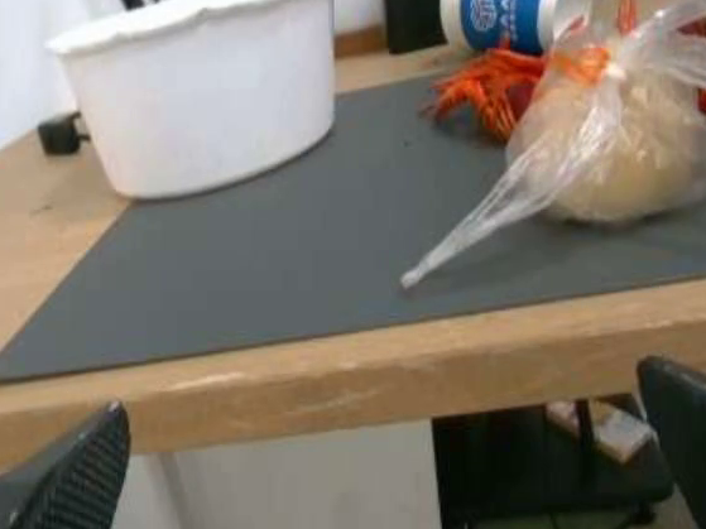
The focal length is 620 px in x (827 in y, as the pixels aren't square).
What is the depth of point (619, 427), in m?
1.24
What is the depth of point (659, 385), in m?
0.11
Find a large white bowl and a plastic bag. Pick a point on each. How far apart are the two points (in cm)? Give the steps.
Large white bowl: pixel (203, 90), depth ≈ 40.2 cm
Plastic bag: pixel (613, 147), depth ≈ 24.5 cm
Offset in the image plane ≈ 20.7 cm
Depth offset = 40.2 − 24.5 = 15.7 cm
Total distance = √(offset in the image plane² + depth offset²) = √(20.7² + 15.7²) = 26.0 cm
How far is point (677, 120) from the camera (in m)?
0.25
